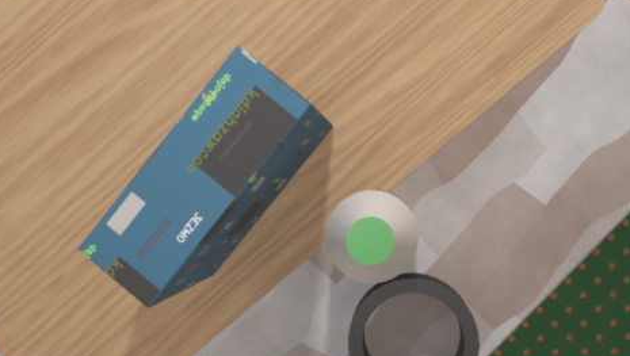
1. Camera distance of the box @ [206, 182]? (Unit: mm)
575 millimetres
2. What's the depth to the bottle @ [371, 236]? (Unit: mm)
614 millimetres
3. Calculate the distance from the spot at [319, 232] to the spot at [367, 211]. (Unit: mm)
151 millimetres
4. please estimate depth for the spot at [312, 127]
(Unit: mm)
660 millimetres
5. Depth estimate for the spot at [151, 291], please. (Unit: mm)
577 millimetres
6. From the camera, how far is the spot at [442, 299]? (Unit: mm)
733 millimetres
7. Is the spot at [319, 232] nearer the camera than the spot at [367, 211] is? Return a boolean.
false
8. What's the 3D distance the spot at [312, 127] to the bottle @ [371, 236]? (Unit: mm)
91 millimetres
